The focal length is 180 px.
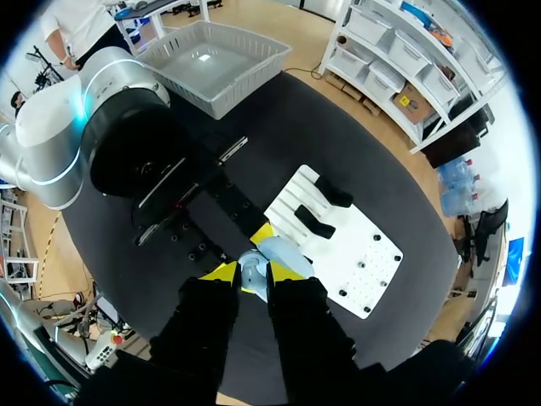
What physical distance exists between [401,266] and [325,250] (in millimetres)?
209

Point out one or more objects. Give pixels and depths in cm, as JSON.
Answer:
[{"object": "earbud", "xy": [252, 265], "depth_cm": 11.8}, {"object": "case", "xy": [287, 252], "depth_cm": 10.9}]

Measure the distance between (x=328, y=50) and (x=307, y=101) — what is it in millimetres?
1336

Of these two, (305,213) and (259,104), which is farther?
(259,104)

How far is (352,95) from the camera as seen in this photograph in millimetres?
1286

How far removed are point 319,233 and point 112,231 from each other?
15.10 inches

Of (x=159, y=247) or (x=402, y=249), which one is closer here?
(x=159, y=247)

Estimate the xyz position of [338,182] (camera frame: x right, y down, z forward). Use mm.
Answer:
(126, -36, 316)

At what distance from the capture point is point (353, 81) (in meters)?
1.165

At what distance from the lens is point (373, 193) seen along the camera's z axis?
0.321 m

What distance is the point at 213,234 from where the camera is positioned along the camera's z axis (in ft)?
0.910

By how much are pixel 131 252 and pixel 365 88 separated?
69.24 inches

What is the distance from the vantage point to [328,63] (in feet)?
3.860

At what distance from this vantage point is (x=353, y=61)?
39.47 inches

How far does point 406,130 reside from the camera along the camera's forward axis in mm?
1152

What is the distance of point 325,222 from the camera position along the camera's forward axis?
0.294 metres

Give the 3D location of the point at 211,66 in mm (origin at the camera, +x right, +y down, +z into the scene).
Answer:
(-145, -351, 345)

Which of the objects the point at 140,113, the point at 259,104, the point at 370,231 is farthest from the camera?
the point at 259,104
